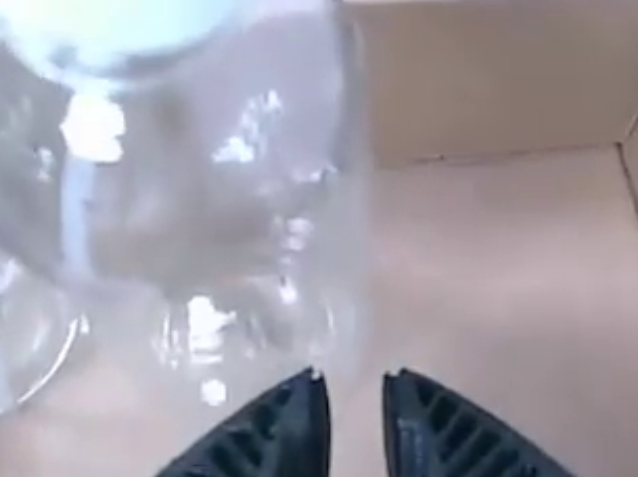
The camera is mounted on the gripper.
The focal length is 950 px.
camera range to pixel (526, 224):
18.2 centimeters.
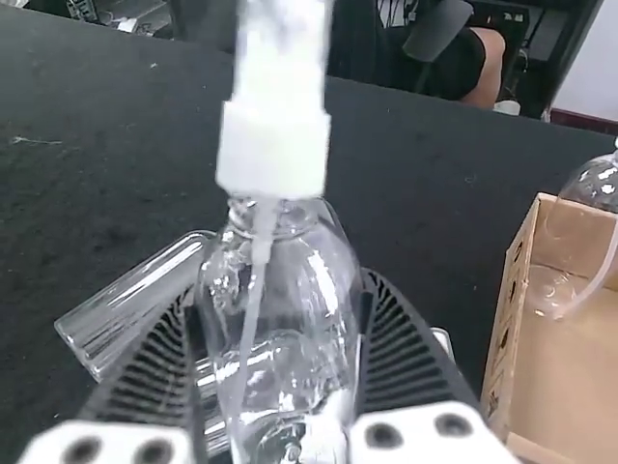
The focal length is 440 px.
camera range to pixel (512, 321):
21.4 centimeters.
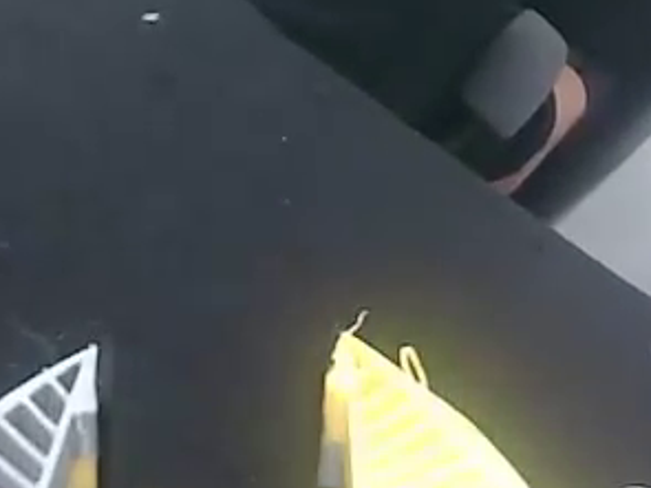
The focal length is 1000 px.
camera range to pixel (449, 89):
82.2 centimeters.
